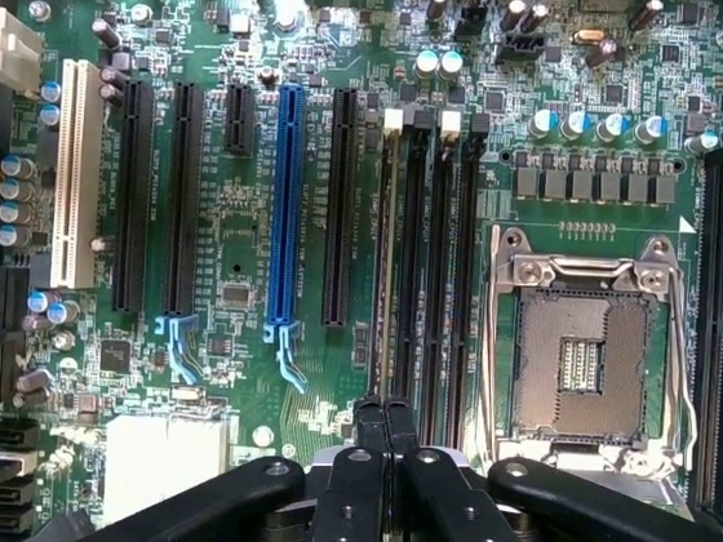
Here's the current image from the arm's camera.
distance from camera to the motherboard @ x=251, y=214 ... 20.0 cm
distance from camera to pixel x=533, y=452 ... 19.6 cm
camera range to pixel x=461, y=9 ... 18.8 cm
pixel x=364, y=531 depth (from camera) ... 8.0 cm
